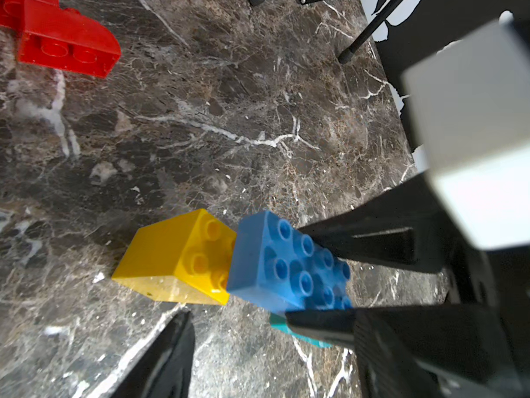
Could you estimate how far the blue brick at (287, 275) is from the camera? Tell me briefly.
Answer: Roughly 12.0 centimetres.
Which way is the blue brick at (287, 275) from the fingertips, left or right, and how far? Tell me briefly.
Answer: Looks like 0.7 centimetres to the right.
